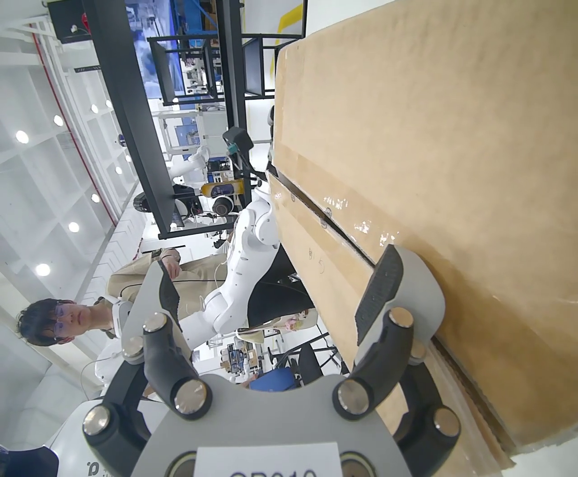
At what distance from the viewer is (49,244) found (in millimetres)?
3439

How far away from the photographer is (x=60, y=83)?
343.9 cm

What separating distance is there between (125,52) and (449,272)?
96.9 cm

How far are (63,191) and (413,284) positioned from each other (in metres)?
5.703

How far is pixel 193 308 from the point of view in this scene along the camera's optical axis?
836mm

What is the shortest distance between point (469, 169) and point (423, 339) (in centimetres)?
6.0

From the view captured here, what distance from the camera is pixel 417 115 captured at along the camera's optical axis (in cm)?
8.5

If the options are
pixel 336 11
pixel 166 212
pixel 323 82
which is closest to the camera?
pixel 323 82

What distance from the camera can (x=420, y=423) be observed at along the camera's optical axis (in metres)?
0.062

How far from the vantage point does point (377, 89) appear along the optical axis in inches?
4.01

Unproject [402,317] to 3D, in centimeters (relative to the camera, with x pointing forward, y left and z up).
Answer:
(7.1, -3.8, -2.7)

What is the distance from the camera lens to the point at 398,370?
0.205 feet

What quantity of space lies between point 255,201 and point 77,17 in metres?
4.431

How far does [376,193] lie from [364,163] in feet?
0.064

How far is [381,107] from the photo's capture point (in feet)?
0.334

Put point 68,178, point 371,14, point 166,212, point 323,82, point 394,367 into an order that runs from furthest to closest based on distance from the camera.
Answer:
point 68,178 > point 166,212 > point 323,82 > point 371,14 > point 394,367

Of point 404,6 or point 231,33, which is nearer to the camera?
point 404,6

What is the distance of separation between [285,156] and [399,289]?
197mm

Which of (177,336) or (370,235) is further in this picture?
(370,235)

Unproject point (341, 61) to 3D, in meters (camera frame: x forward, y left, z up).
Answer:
(0.123, -0.032, 0.101)

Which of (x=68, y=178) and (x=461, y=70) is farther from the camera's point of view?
(x=68, y=178)

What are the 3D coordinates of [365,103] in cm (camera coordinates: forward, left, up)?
(11.1, -4.1, 6.8)

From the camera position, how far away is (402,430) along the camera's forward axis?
64mm
